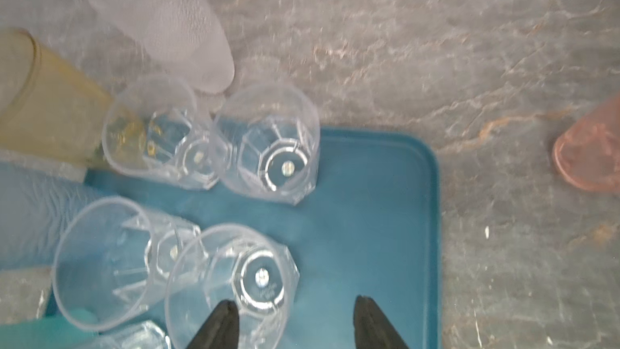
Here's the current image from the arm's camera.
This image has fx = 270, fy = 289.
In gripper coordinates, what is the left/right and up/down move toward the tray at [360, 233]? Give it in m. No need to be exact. right: 0.06 metres, then down: 0.08 metres
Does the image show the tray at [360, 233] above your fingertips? yes
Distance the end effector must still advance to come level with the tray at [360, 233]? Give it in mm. 131 millimetres
